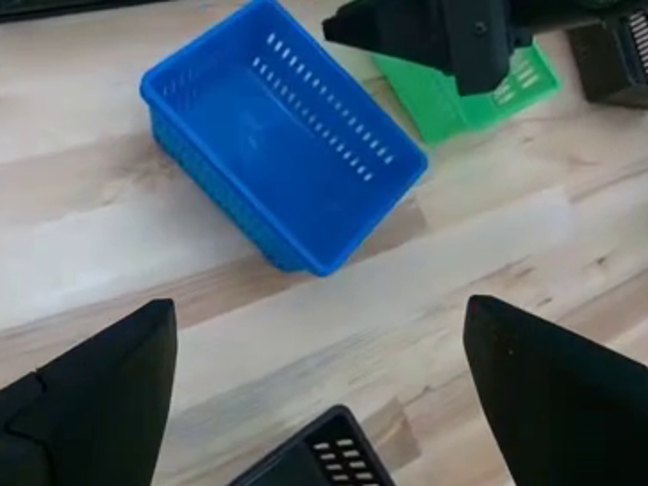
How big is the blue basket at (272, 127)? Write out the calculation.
Actual size ≈ 15.6 cm
Edge pixels: (192, 43), (370, 231)
Size in pixels = √((370 − 192)² + (231 − 43)²) = 259 px
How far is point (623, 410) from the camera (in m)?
0.064
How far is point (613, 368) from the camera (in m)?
0.073
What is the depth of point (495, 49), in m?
0.239
